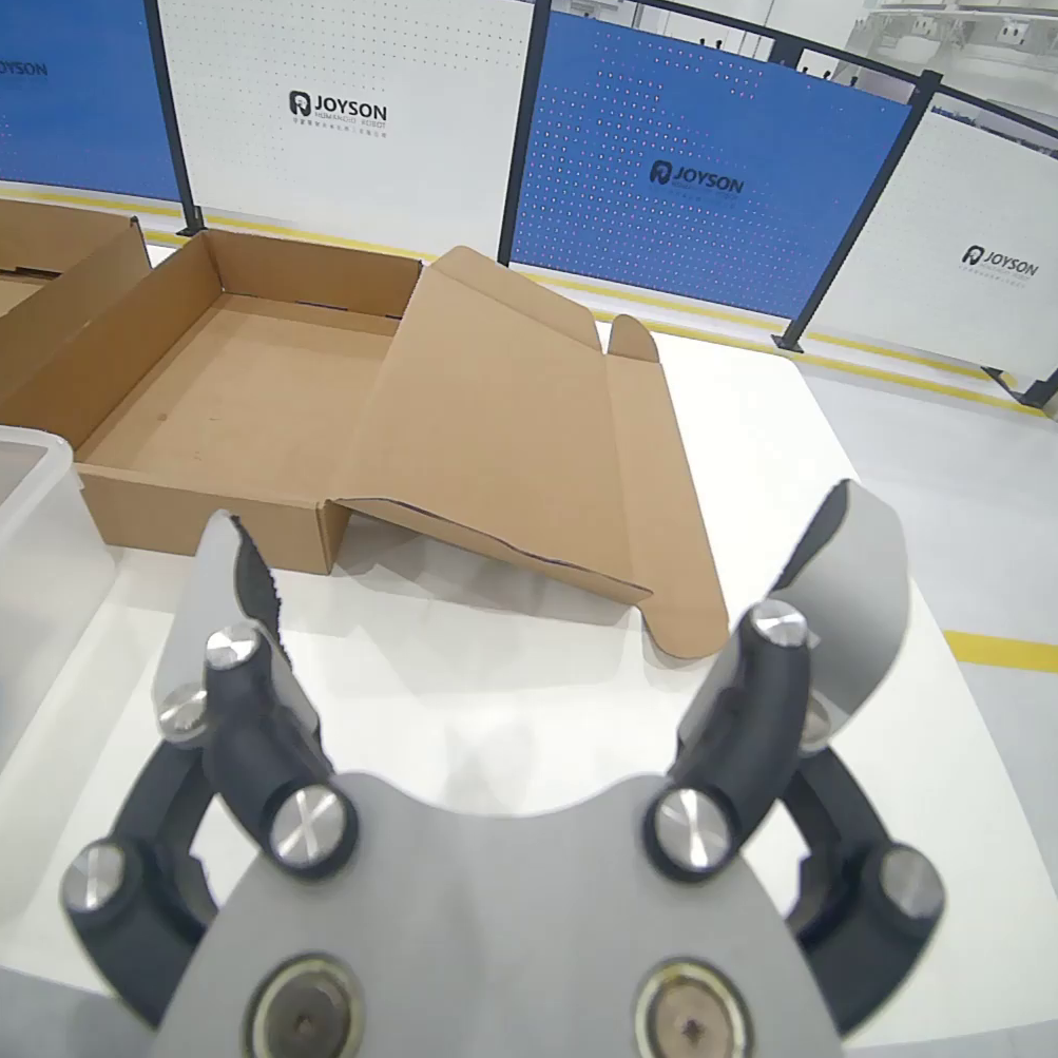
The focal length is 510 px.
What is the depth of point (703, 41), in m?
1.855
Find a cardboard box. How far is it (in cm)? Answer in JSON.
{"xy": [261, 380], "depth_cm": 42.7}
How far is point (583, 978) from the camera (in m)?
0.045
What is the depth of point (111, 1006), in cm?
17.2
